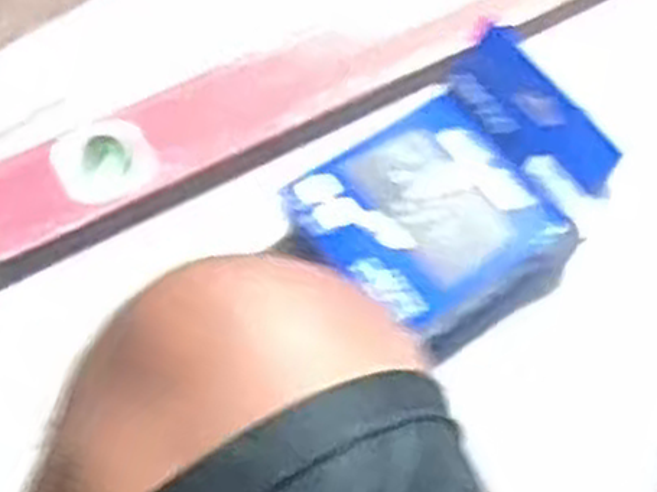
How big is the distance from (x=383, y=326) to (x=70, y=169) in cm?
27.8

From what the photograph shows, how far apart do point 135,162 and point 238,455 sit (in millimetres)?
294

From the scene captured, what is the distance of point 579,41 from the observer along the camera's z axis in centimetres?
73.0

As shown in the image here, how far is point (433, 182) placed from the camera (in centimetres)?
59.1

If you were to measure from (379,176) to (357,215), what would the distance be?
2.5cm

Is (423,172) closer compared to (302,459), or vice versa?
(302,459)

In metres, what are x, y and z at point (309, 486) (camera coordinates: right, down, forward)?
(-0.006, 0.081, 0.383)

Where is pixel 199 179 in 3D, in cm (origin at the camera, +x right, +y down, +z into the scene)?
(-6.7, -3.5, 62.1)

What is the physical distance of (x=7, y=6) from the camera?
2.383 feet

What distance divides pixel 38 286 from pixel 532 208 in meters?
0.275

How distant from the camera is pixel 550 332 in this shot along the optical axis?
61.6 centimetres

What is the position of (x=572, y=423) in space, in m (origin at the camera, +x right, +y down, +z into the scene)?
(0.127, 0.092, 0.579)

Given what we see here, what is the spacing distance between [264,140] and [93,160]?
0.322 ft

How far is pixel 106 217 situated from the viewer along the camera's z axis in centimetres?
61.3

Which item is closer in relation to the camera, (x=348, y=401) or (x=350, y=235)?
(x=348, y=401)

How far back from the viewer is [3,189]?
2.094 feet

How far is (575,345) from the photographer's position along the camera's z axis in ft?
2.003

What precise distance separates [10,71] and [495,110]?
0.300 meters

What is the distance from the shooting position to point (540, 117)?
22.77 inches

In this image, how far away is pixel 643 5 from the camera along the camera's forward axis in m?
0.738

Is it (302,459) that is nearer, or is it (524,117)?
(302,459)
